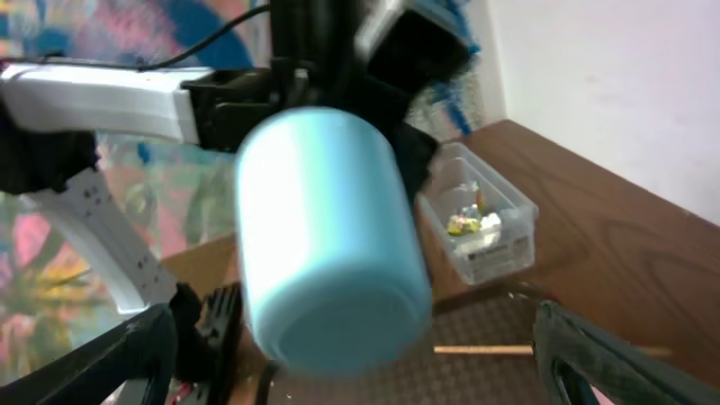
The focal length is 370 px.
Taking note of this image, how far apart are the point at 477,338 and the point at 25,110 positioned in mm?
538

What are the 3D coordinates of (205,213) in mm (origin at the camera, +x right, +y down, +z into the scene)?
(-445, 36, 1074)

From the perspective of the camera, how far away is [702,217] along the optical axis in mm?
509

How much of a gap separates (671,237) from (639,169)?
14.4 cm

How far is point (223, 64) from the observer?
0.917 meters

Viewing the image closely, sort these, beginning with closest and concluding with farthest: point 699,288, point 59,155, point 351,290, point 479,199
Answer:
1. point 351,290
2. point 59,155
3. point 699,288
4. point 479,199

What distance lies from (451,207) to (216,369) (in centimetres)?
50.4

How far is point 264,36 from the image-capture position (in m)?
0.898

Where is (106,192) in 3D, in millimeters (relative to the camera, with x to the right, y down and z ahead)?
(-299, -9, 432)

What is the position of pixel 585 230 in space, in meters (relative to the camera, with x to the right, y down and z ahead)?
(0.359, 0.046, 0.567)

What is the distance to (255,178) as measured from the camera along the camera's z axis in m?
0.135

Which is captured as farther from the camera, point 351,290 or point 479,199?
point 479,199

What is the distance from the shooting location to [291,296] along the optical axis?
0.103 m

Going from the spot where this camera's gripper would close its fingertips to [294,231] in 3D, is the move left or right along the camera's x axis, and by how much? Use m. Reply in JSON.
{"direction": "left", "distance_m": 0.019}

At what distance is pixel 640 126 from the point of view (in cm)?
56.2

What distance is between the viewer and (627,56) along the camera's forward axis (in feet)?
1.780

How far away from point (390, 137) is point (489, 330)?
0.364 metres

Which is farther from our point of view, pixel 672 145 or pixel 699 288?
pixel 672 145

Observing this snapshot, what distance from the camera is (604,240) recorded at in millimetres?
537

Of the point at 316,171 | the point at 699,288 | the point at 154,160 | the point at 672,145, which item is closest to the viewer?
the point at 316,171

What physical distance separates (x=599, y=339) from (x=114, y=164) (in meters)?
1.158

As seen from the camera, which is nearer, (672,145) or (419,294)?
(419,294)

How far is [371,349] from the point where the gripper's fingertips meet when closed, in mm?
31

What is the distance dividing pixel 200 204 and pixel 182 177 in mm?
92

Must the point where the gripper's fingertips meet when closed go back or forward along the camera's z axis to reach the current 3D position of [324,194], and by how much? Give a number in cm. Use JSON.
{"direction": "forward", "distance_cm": 2.6}

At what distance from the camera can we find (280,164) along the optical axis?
13.3cm

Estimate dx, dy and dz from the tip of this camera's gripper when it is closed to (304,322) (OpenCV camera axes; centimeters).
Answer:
(-1.5, 0.1, 1.3)
